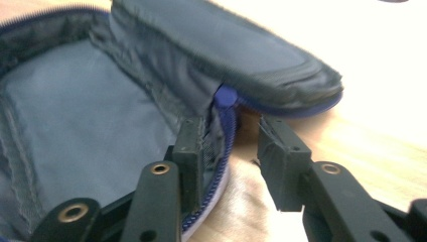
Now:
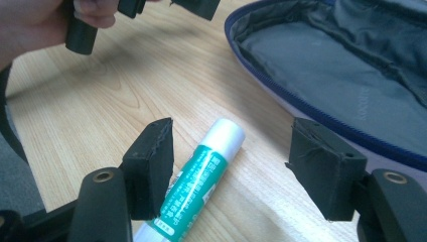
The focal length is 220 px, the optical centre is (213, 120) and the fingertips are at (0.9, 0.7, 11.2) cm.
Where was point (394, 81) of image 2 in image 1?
[150, 103]
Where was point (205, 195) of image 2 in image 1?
out of view
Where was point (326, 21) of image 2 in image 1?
[107, 37]
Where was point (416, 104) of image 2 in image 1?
[162, 129]
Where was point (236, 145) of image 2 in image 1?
out of view
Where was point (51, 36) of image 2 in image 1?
out of view
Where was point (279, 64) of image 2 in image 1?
[34, 101]
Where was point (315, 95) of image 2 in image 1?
[59, 139]
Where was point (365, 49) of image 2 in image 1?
[132, 67]
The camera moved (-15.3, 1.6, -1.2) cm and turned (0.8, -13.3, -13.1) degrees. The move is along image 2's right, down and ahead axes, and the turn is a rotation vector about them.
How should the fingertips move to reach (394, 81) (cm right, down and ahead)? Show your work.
Same point in image 1: (150, 103)
Lens distortion: small
Corrected for the turn = (150, 103) rotated by (-0.8, 13.3, 13.1) degrees = (207, 99)
Disparity in x = 207 - 394 = -187 px
Pixels from centre = 207 - 213 = -6 px
Depth = (focal length · move right - pixels from centre · move ahead) / disparity = (220 · (-15.3) - (-6) · (-1.2)) / (-187) = (-3366 - 7.2) / (-187) = -3373.2 / (-187) = 18.0 cm
Right of the camera ≈ 15.0 cm
Down from the camera ≈ -3.3 cm
Offset = (right, down, depth) - fingertips = (15.0, -3.3, 18.0) - (0.9, 0.7, 11.2) = (14.1, -4.0, 6.8) cm
Would the fingertips close on that exact spot? no
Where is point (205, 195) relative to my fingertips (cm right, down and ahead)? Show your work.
Same point in image 1: out of view, so can't triangulate
Depth by eye ≈ 13.5 cm
Right of the camera = (x - centre x) · depth / focal length = (205 - 213) · 13.5 / 220 = -0.5 cm
Down from the camera = (y - centre y) · depth / focal length = (195 - 120) · 13.5 / 220 = 4.6 cm
Offset = (right, down, depth) - fingertips = (-0.5, 4.6, 13.5) - (0.9, 0.7, 11.2) = (-1.4, 3.9, 2.3) cm
Would the fingertips close on that exact spot? no
